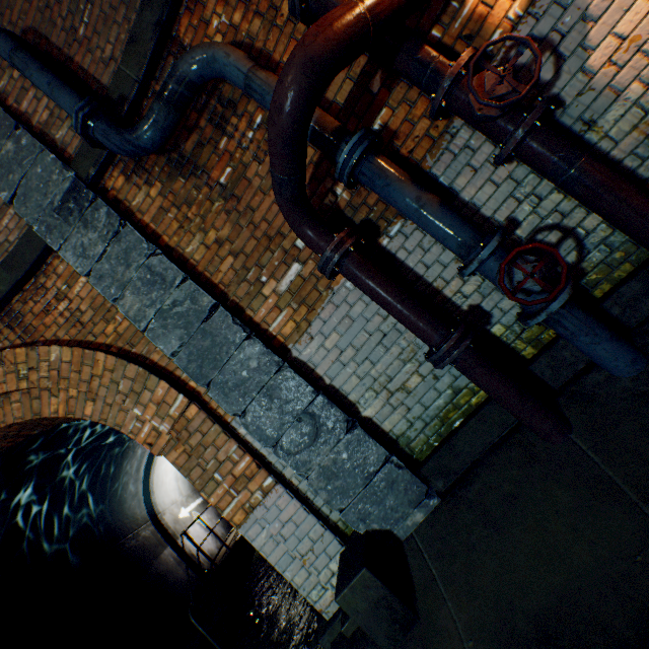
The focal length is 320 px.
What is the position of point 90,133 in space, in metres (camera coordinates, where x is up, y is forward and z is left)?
(1.56, 2.65, 1.91)

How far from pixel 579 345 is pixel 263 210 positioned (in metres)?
2.52

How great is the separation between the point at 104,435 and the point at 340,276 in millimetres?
6869

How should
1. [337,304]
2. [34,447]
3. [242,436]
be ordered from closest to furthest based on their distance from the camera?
[337,304] < [242,436] < [34,447]

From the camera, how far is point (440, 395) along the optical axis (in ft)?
8.61

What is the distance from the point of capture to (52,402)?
3154 mm

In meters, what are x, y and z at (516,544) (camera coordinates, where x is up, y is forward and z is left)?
(-1.33, 1.96, -1.16)

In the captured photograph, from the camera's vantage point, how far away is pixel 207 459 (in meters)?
2.87

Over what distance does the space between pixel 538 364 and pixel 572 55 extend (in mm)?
1904

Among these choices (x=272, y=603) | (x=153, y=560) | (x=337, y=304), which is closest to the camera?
(x=337, y=304)

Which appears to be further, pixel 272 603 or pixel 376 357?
pixel 272 603

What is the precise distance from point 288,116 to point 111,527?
32.4 ft

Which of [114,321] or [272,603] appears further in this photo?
[272,603]

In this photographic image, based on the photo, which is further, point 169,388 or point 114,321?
point 114,321

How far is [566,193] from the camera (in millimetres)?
1927

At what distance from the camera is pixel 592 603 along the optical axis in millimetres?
1498

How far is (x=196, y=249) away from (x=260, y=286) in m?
0.72

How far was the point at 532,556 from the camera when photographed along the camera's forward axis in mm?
1856

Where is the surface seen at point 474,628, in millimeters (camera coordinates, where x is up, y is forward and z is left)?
(-1741, 1860, -858)

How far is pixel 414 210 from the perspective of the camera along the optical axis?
213 centimetres

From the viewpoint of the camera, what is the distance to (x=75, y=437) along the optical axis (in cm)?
592

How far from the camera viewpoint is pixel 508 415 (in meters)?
2.41

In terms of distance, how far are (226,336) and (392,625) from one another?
7.82 feet
